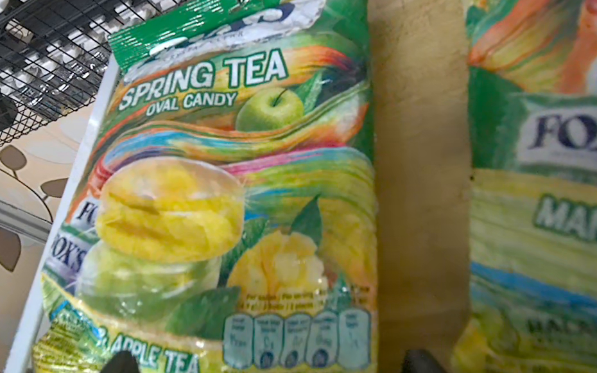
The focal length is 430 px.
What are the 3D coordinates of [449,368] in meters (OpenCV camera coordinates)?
(0.033, 0.037, 0.104)

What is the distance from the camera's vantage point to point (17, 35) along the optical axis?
0.873 feet

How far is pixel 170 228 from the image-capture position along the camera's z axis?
0.132 metres

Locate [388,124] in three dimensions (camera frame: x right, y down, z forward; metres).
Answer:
(0.028, -0.019, 0.139)

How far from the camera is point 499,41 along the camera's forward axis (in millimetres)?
104

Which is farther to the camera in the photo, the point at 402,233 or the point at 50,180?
the point at 50,180

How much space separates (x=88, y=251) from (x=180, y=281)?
0.113 feet

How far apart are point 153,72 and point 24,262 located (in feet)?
3.020

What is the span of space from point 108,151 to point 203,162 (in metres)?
0.042

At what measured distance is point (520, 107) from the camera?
0.304 feet

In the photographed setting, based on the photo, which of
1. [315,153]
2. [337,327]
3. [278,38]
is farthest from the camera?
[278,38]

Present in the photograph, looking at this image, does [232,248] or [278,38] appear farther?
[278,38]

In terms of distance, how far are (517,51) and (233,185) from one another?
0.081 meters

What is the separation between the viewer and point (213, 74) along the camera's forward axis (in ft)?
0.491

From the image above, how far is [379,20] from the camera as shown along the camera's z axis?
0.161m

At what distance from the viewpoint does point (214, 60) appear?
153 mm

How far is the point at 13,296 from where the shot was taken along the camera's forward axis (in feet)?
2.856

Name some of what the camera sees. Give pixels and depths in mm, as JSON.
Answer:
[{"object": "white-framed wooden shelf", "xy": [417, 100], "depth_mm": 137}]
